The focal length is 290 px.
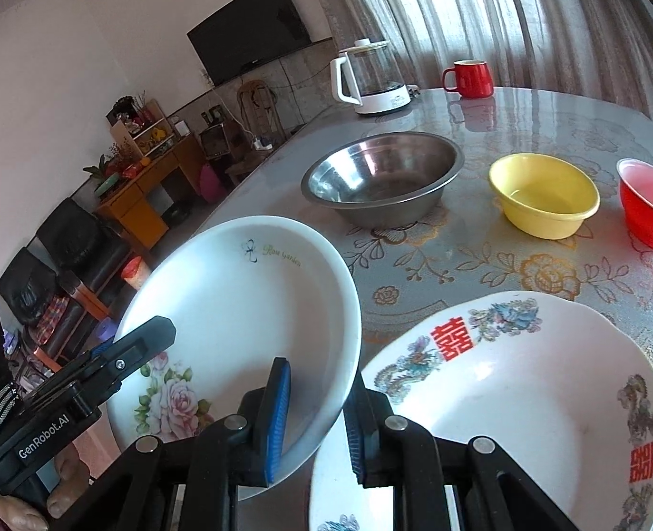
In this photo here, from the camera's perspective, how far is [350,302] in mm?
112

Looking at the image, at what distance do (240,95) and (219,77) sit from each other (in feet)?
0.917

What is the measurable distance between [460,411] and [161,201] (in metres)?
3.298

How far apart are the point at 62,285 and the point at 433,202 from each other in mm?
2611

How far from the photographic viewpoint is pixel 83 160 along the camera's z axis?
1.995m

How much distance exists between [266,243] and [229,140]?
2492 mm

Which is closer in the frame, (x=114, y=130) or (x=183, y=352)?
(x=183, y=352)

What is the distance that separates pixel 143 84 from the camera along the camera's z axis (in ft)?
7.208

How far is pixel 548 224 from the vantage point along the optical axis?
0.641 ft

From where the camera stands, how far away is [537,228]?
206 millimetres

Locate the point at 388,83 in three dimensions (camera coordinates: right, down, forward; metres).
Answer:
(0.138, -0.401, 0.540)

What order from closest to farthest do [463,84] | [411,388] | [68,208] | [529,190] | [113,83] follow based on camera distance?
[411,388] → [529,190] → [463,84] → [68,208] → [113,83]

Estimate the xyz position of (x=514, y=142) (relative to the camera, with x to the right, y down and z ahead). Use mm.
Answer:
(282, -190, 345)

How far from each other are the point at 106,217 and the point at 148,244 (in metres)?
0.501

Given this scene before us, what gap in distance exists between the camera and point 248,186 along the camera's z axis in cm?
51.2

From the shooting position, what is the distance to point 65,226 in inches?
71.34

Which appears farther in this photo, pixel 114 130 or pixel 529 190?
pixel 114 130

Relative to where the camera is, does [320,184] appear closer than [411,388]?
No

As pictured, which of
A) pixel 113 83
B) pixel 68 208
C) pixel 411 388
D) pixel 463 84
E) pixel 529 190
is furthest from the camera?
pixel 113 83

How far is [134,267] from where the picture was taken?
1.991m

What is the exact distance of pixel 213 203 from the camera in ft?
8.635

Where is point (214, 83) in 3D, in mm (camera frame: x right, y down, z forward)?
(-922, -1574, 2017)

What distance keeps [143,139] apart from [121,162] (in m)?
0.381
